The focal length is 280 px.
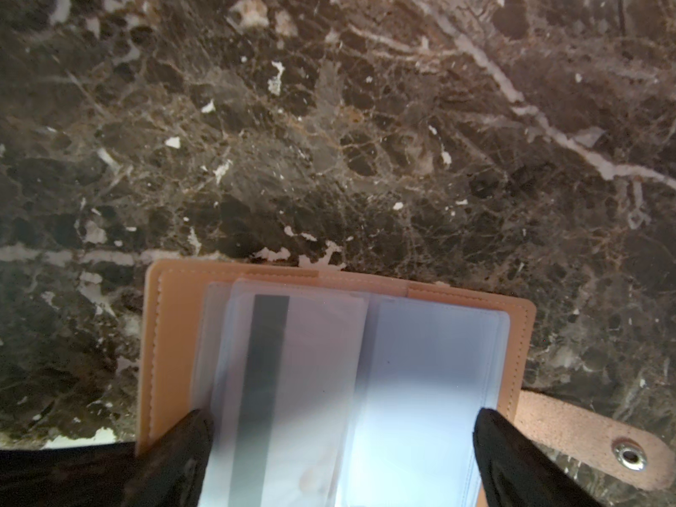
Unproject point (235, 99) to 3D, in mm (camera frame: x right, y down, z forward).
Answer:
(-44, -61, 124)

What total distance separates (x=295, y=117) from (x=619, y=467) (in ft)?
0.736

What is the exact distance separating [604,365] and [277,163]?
0.590ft

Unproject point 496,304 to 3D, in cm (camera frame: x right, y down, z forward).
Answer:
(7.4, 2.3, 13.2)

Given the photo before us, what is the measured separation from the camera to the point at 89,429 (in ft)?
0.428

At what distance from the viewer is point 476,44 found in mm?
125

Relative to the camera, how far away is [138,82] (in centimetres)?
12.2

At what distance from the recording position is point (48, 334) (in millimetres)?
127

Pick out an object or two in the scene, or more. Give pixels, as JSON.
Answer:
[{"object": "card holder", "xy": [170, 333]}]

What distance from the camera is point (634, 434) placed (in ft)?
0.454

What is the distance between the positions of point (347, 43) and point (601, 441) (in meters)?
0.213

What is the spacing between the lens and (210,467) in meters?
0.100

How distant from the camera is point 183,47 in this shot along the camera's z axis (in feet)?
0.399

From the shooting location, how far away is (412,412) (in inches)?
4.91

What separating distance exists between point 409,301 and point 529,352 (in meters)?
0.066
